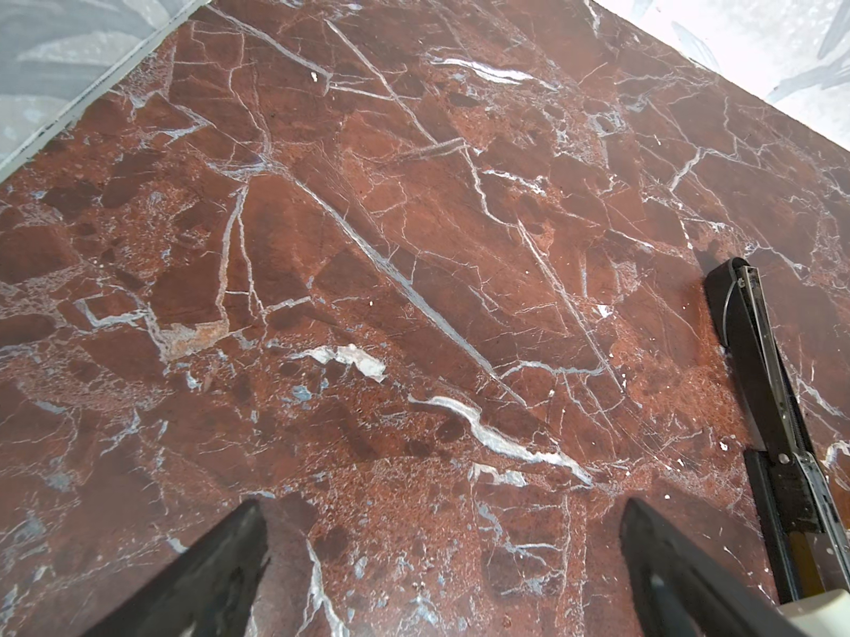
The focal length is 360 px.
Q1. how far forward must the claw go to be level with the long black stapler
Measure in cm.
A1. 7.2 cm

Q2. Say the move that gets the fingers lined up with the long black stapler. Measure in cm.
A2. right: 23.5 cm, down: 14.3 cm

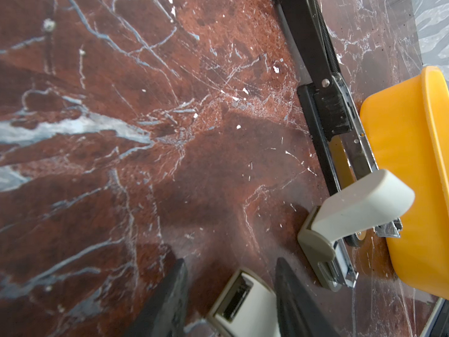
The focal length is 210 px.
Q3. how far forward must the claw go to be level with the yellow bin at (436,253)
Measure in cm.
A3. 7.6 cm

